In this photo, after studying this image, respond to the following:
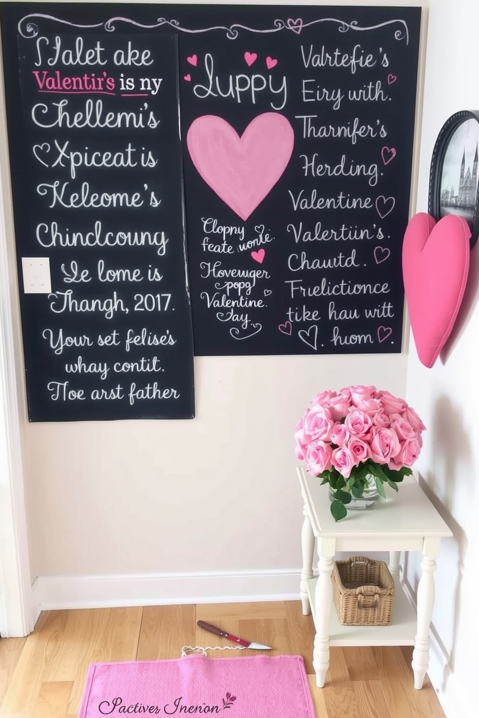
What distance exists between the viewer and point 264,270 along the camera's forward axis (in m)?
2.12

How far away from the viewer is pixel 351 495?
6.16 feet

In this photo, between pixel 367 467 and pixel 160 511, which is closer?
pixel 367 467

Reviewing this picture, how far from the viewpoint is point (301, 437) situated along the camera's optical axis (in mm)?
1787

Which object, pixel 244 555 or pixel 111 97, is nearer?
pixel 111 97

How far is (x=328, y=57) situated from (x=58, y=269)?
1.11 metres

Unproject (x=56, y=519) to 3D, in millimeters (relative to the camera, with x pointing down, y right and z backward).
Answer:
(585, -666, -2285)

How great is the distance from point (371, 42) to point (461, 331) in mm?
974

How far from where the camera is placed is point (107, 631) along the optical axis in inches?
86.9

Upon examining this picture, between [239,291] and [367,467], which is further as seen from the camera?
[239,291]

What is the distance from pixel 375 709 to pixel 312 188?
5.34 ft

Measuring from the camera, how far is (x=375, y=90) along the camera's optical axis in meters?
2.01

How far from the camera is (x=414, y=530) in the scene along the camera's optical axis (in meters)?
1.76

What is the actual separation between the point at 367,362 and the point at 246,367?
434 mm

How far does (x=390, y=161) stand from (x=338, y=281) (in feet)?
1.40

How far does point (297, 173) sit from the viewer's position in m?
2.05

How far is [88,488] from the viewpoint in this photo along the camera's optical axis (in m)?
2.27

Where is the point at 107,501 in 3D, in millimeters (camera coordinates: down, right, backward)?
(520, -480, -2284)

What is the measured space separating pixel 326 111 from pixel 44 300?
44.1 inches

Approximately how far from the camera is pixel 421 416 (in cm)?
214

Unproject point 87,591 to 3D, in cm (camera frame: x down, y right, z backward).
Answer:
(87, -56, -233)
